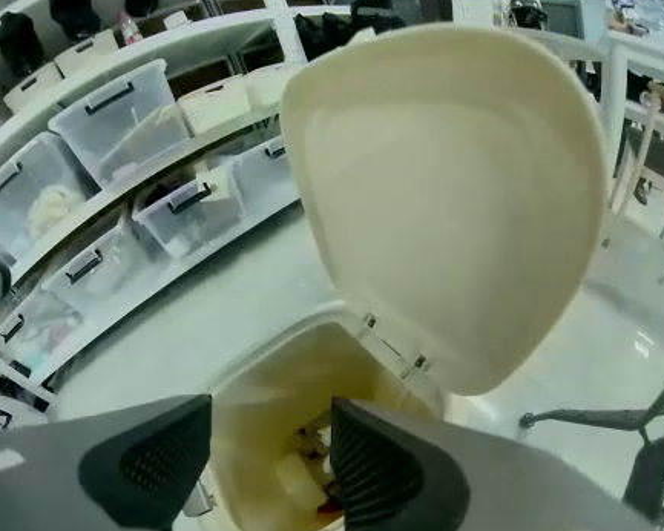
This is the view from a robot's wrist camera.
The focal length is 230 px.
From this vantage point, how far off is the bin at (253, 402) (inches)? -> around 10.0in
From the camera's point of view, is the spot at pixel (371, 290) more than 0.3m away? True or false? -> false
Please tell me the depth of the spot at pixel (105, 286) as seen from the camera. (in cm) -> around 66.1cm
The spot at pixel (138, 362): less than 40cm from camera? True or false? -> false
